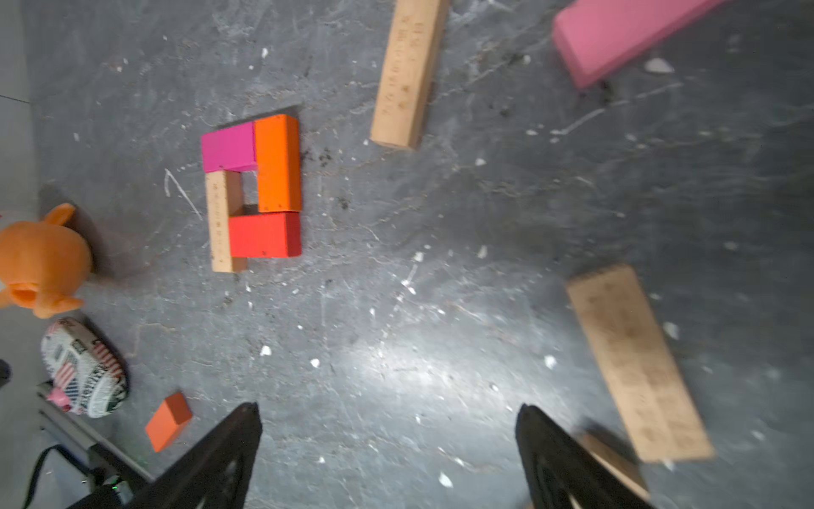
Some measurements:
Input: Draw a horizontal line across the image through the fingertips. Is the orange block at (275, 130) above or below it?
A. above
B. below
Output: A
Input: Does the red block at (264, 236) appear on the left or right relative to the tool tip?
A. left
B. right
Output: A
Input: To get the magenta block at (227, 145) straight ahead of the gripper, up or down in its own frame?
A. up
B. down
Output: A
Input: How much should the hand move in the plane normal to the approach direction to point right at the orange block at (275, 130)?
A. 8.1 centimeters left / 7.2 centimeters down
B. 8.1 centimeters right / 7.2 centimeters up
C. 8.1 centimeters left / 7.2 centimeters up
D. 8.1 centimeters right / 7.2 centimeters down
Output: C
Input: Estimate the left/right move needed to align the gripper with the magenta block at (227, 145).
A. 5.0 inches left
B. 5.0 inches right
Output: A
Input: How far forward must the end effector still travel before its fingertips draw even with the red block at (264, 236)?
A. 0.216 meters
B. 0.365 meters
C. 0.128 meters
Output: C
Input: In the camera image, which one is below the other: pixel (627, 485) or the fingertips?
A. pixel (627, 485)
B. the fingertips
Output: A
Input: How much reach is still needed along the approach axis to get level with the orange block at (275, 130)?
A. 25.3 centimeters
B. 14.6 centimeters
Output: B
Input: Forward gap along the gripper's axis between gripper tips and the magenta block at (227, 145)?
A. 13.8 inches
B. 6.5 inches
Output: B
